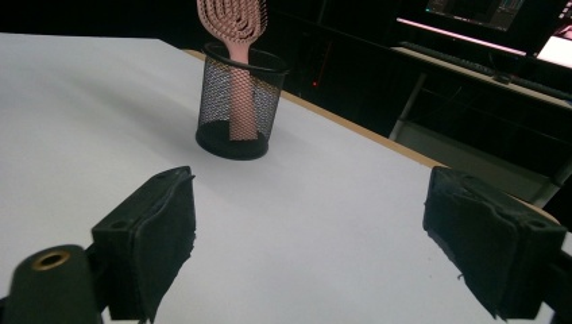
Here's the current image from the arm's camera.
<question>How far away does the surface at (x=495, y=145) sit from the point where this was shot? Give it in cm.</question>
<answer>154.2</answer>
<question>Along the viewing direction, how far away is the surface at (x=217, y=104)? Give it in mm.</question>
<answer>282</answer>
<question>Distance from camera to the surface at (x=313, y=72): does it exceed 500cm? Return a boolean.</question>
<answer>False</answer>
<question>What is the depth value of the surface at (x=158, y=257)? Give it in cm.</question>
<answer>7.1</answer>
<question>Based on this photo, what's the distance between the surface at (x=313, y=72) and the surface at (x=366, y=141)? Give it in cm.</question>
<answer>161.3</answer>
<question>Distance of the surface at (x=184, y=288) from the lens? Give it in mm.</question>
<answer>173</answer>
